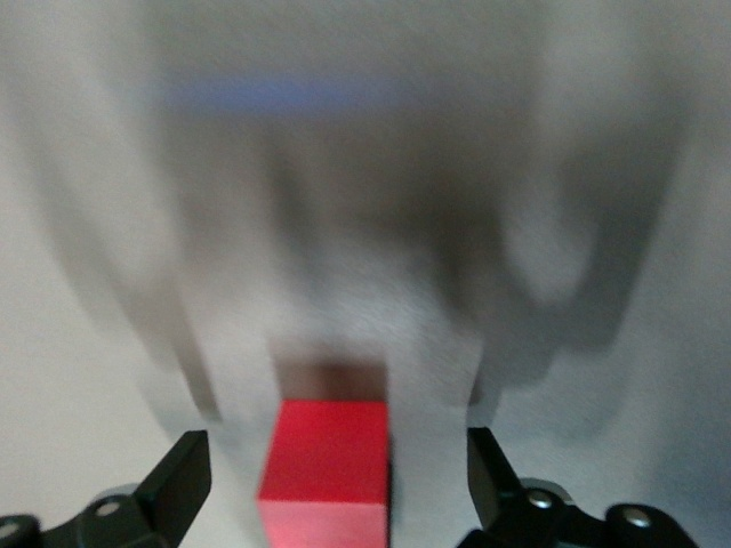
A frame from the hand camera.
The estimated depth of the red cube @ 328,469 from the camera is 5 in.
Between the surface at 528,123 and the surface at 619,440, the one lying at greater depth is the surface at 619,440.
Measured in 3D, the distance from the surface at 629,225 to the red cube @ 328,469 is 4 in.
